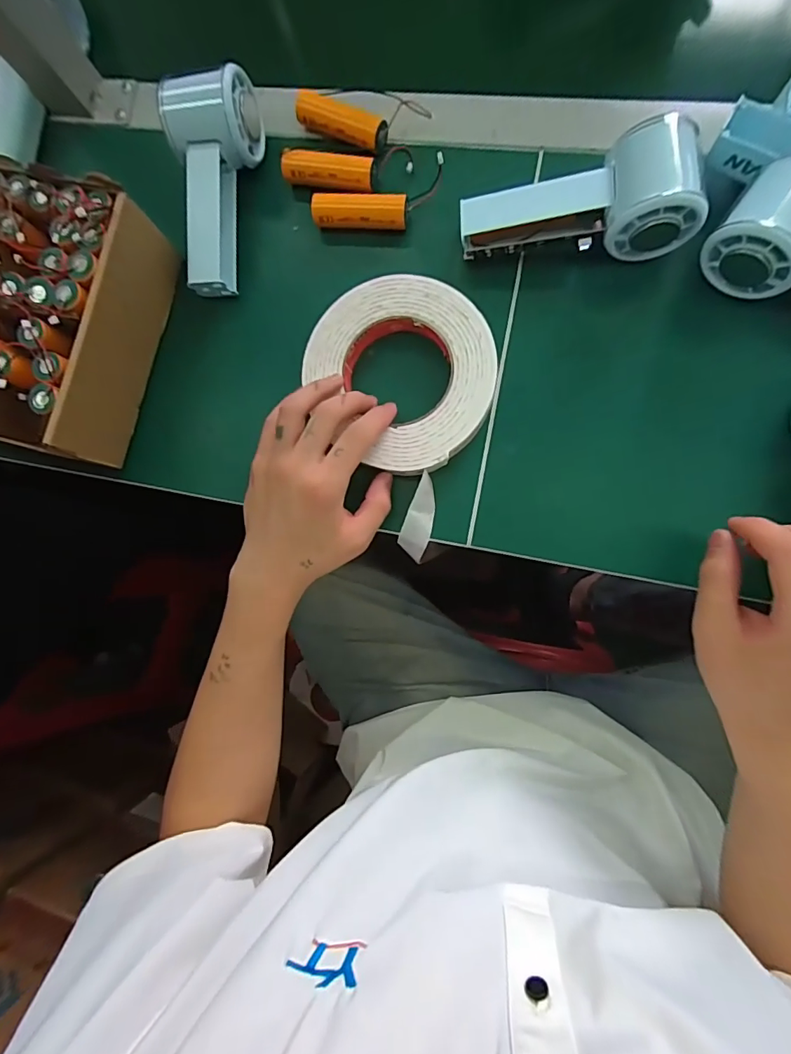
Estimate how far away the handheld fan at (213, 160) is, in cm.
36.2
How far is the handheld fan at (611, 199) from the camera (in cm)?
32.0
